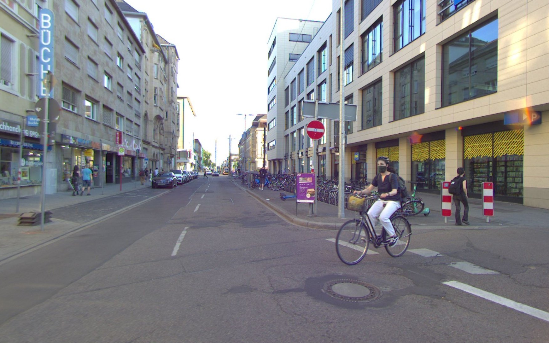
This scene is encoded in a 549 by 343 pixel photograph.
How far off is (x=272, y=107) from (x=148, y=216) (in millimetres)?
56271

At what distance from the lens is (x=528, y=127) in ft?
42.9

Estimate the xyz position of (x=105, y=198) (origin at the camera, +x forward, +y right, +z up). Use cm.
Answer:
(1653, -900, -139)

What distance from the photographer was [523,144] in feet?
43.4

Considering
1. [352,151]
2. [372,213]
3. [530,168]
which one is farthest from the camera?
[352,151]

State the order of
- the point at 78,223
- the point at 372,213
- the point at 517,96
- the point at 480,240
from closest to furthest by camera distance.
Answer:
the point at 372,213, the point at 480,240, the point at 78,223, the point at 517,96

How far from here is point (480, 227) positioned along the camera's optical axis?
8.97 meters

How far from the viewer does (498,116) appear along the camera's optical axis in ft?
46.3

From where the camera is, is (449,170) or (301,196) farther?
(449,170)

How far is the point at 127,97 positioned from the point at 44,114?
3013cm

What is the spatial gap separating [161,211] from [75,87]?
15.8 m

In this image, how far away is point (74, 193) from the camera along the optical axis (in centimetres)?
1784

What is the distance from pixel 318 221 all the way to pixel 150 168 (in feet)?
137

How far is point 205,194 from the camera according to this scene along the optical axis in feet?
61.4

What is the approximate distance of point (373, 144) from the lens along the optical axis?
26463mm

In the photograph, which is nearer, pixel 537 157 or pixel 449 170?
pixel 537 157

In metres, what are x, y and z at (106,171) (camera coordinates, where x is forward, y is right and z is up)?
(29.36, -15.94, -0.05)

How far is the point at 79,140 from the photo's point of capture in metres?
21.2

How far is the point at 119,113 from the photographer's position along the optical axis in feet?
107

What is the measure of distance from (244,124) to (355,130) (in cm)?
1813

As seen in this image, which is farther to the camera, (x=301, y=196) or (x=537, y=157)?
(x=537, y=157)

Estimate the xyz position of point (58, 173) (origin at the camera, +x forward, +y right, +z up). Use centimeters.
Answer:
(1969, -1375, -14)

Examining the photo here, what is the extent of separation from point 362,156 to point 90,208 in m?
22.6
